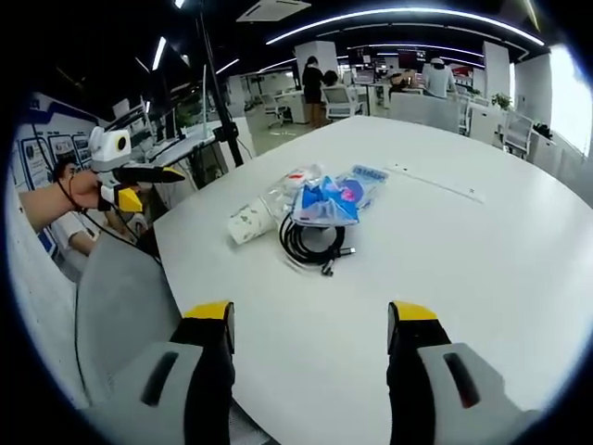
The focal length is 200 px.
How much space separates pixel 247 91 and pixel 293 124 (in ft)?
6.459

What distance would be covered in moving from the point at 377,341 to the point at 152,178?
1.423 feet

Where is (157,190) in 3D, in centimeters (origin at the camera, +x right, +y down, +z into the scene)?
(-140.4, -24.0, 145.0)

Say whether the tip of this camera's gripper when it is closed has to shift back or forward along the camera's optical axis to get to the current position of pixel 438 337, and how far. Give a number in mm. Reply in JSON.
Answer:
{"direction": "back", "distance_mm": 69}

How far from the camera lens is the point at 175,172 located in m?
0.297

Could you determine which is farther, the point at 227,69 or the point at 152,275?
the point at 227,69

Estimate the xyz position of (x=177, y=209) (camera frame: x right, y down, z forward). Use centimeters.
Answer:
(-41.0, -2.2, 52.5)

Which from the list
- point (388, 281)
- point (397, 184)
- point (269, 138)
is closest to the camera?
point (388, 281)

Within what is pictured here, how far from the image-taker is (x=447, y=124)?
0.789 m

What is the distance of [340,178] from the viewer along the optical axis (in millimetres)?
462

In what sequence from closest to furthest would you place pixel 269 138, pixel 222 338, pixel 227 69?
pixel 222 338, pixel 269 138, pixel 227 69

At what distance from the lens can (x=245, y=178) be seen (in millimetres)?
586

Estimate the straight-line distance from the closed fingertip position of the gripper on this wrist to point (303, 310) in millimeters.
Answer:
134

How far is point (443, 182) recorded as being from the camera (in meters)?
0.405

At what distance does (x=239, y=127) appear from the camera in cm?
193.4

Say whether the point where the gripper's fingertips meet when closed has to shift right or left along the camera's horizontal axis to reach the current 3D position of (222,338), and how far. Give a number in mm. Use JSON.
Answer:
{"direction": "left", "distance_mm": 49}

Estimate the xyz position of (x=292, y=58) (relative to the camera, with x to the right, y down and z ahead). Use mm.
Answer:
(-414, -4653, 4410)

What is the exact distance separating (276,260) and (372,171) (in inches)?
11.56

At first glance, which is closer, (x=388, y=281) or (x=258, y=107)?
(x=388, y=281)

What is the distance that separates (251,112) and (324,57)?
101.51 inches

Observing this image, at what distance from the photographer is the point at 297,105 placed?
3886mm

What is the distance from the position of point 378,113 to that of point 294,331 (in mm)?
4739

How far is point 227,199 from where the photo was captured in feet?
1.644

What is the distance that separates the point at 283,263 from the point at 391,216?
21.8 centimetres

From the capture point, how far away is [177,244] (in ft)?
1.280

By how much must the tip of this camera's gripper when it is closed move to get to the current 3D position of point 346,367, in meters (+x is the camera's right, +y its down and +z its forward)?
(0.035, 0.118, 0.042)

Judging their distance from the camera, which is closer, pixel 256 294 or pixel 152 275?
pixel 256 294
